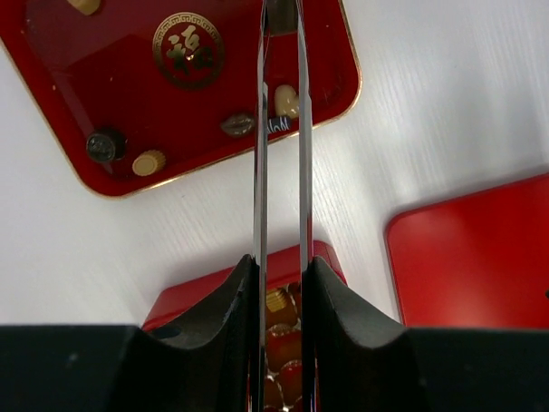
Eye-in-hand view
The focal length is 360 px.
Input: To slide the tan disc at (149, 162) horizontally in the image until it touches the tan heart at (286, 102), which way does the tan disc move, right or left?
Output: right
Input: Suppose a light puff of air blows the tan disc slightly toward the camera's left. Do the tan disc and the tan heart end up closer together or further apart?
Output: further apart
